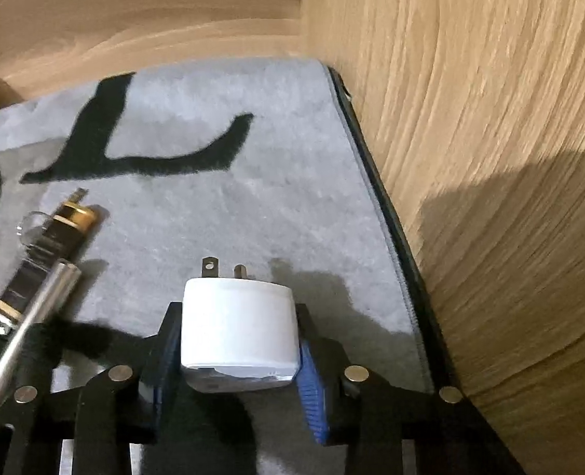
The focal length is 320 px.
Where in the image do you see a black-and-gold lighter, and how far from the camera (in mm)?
(52, 255), 122 mm

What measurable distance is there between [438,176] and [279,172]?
88 mm

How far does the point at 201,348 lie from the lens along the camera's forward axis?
3.32 inches

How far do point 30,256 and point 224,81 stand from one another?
177 millimetres

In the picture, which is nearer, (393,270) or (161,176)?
(393,270)

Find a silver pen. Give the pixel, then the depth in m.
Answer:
(24, 330), 0.096 m

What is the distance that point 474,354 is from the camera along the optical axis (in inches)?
3.68

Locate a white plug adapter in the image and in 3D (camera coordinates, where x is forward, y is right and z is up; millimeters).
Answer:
(239, 322), at (90, -15, -25)

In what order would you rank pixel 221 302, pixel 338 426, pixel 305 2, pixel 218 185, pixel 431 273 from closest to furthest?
1. pixel 338 426
2. pixel 221 302
3. pixel 431 273
4. pixel 218 185
5. pixel 305 2

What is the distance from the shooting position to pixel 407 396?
0.074 m

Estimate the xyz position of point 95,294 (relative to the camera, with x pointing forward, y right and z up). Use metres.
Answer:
(0.124, -0.089, -0.026)

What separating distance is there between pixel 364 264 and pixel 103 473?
0.122 meters

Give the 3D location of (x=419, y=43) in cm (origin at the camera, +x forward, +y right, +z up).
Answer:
(10.4, 5.5, 7.6)

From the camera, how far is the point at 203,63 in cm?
23.2

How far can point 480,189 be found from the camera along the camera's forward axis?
0.296 ft

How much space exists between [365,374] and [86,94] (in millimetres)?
299

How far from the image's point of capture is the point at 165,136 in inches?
7.50

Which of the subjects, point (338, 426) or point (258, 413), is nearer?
point (338, 426)

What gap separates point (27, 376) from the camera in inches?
2.74

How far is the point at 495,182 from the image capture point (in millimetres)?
83
